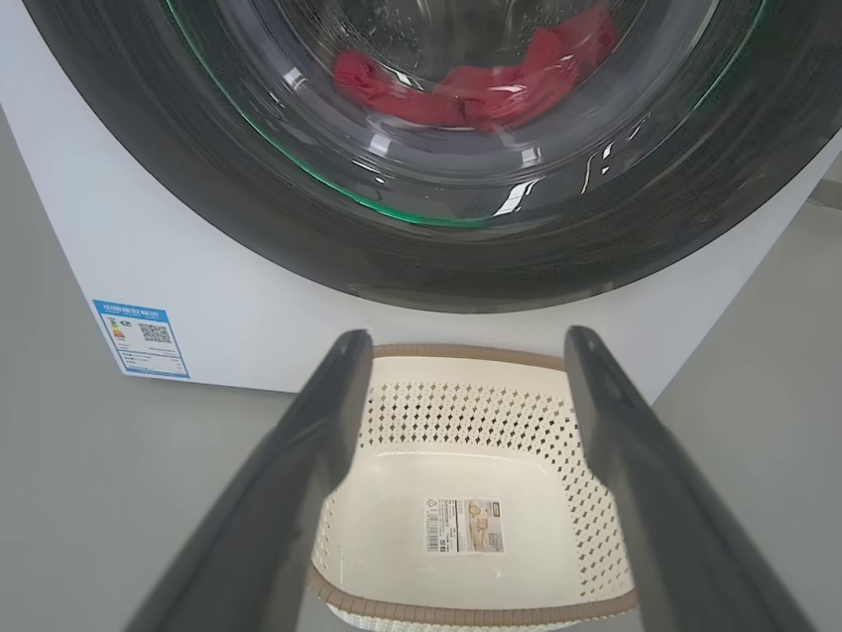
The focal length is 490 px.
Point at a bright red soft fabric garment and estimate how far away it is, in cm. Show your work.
Location: (491, 99)
Edges: (358, 103), (606, 56)
Size in pixels = sqrt((606 - 358)**2 + (103 - 56)**2) = 252 px
True size ~ 18.7 cm
Distance from the camera = focal length * true size / size in pixels = 490 * 18.7 / 252 = 36.4 cm
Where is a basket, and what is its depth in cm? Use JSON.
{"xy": [469, 544], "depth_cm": 44.9}
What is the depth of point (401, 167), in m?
0.350
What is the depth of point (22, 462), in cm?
43.8
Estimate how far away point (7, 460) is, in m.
0.437
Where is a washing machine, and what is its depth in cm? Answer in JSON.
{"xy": [421, 129], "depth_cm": 37.7}
